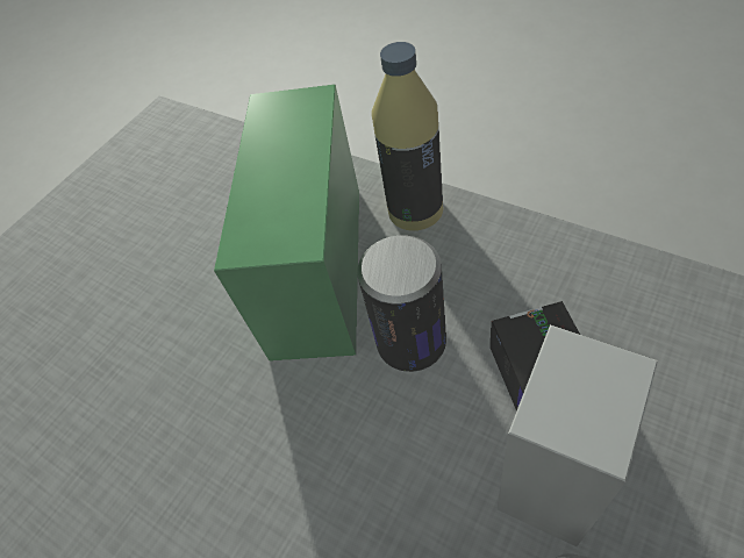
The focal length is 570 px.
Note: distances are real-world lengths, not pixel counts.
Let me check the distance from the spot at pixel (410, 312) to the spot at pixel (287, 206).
0.131 m.
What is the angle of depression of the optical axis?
53°.
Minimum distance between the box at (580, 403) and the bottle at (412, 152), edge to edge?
0.238 m.
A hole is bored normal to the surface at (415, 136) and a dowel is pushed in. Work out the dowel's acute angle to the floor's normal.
90°.
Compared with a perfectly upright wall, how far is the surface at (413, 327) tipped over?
0°.
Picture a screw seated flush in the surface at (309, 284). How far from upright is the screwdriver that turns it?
90°.
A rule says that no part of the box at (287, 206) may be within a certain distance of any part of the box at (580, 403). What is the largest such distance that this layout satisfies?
0.166 m.
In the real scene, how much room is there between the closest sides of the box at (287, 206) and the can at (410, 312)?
0.020 m.
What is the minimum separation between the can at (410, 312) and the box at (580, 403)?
0.096 m.
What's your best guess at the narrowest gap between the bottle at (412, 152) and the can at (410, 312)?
0.105 m.
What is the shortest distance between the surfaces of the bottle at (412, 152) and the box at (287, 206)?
0.033 m.
